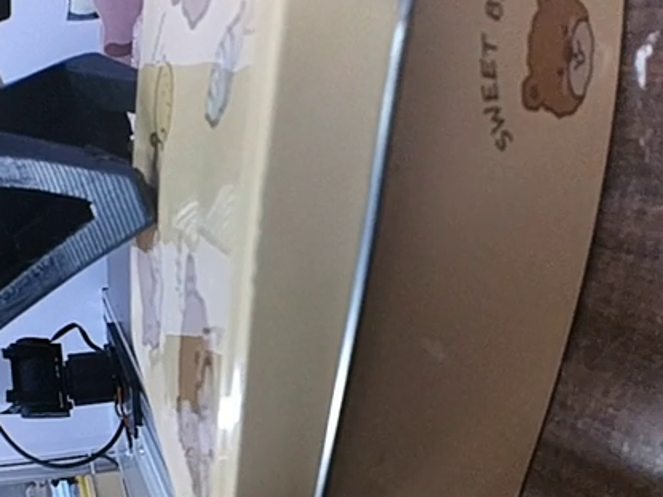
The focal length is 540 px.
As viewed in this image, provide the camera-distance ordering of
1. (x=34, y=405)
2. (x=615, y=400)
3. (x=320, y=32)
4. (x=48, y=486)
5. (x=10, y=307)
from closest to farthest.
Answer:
(x=320, y=32), (x=615, y=400), (x=10, y=307), (x=34, y=405), (x=48, y=486)

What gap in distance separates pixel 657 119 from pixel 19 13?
0.815 meters

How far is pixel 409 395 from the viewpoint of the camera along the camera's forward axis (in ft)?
0.233

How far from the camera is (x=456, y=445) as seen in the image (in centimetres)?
7.9

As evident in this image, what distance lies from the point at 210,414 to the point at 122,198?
71mm

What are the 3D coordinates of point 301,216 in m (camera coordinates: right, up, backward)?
(-0.003, 0.003, -0.059)

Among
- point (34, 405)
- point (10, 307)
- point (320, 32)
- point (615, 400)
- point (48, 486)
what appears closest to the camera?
point (320, 32)

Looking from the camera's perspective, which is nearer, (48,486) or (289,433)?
(289,433)

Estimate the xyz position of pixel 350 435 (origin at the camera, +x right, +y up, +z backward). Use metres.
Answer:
(0.003, -0.024, -0.068)

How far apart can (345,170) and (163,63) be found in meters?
0.075

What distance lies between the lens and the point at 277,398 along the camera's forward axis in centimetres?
6.3

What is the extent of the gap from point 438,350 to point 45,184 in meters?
0.104

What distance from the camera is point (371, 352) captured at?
6.6 centimetres

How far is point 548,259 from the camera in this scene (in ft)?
0.252

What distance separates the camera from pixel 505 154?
0.221 feet

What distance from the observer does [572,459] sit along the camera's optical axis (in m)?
0.086

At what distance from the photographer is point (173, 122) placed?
9.9 centimetres

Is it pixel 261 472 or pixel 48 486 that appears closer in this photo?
pixel 261 472

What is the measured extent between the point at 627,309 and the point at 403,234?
1.67 inches

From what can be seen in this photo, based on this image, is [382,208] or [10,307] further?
[10,307]

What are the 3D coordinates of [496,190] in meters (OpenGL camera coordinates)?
(0.021, 0.008, -0.068)

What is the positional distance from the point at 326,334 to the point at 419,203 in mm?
19

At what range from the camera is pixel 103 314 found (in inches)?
30.72
